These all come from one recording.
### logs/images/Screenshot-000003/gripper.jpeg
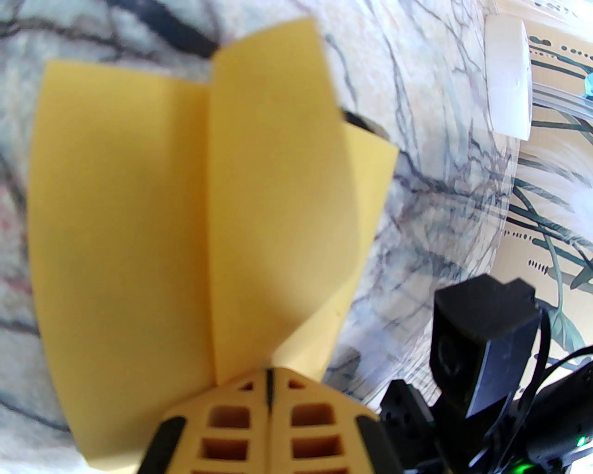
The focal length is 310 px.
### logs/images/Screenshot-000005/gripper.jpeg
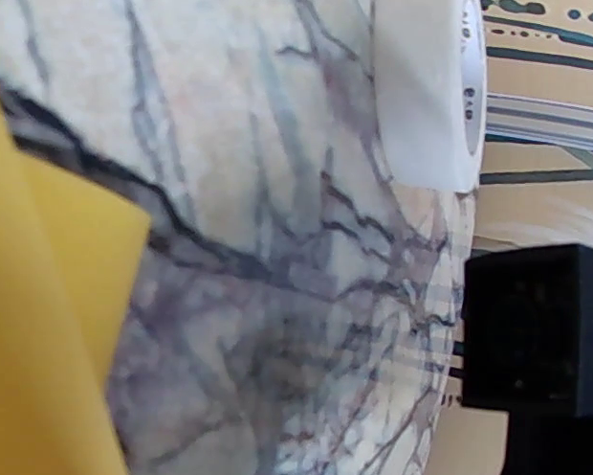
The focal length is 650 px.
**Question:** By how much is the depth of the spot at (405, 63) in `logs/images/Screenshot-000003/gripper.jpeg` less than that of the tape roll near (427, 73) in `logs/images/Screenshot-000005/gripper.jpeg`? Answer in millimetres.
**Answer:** 165 millimeters

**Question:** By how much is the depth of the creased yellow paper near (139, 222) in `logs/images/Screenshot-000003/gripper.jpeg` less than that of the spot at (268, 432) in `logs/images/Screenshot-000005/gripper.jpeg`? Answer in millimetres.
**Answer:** 153 millimeters

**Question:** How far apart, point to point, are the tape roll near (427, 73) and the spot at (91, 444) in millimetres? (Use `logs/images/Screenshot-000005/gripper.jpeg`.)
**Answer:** 221 millimeters

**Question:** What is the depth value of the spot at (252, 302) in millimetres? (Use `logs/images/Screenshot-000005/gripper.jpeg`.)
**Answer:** 180 millimeters

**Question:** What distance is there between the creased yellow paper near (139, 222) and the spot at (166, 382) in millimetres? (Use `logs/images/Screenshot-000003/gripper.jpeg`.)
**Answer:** 41 millimeters

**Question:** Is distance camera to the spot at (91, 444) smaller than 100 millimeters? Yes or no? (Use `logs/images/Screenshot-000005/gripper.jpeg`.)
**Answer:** yes

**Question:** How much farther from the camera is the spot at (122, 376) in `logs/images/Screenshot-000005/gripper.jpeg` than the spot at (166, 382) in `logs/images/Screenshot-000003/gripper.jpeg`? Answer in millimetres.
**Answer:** 64 millimeters

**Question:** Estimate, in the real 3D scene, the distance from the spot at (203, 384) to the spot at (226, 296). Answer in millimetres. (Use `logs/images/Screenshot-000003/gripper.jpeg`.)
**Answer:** 28 millimeters

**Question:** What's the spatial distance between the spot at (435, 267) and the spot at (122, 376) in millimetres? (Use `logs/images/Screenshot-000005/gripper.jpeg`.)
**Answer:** 345 millimeters

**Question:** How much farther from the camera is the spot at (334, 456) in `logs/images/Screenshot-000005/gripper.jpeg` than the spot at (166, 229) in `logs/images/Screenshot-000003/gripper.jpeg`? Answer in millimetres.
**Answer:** 227 millimeters

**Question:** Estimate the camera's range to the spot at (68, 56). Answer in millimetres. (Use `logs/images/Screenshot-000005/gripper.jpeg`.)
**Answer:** 104 millimeters

